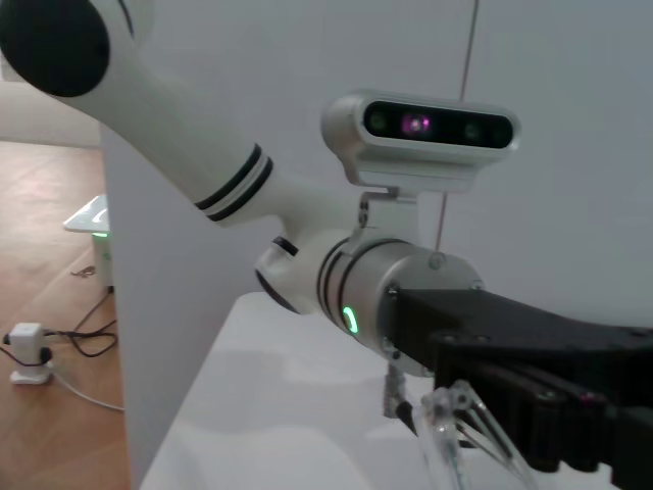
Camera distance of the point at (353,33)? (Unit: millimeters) Somewhere near 595 millimeters.
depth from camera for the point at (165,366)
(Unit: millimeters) About 772 millimeters.
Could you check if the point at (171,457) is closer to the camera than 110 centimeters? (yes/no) yes
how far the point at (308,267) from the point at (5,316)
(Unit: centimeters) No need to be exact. roughly 166 centimeters
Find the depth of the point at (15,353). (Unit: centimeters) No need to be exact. 149 centimeters from the camera.
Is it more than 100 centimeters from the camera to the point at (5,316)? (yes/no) yes
